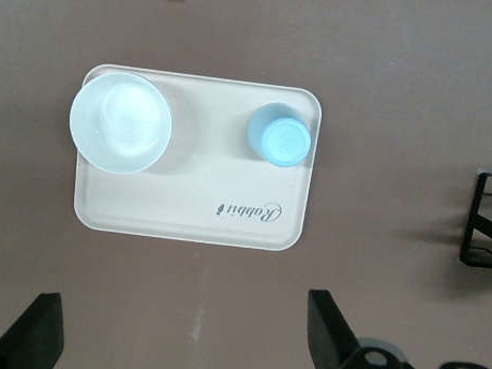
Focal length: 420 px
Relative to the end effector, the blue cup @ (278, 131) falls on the right.
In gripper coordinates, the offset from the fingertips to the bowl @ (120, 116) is 107mm to the left, 63mm up and 366mm forward.
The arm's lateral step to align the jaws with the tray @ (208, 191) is 3mm to the right.
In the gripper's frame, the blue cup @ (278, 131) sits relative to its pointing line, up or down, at 49mm up.
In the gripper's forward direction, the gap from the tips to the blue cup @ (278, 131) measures 288mm.
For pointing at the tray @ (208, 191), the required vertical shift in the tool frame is down.
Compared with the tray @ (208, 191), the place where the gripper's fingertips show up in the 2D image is lower.
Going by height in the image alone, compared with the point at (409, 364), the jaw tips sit higher.
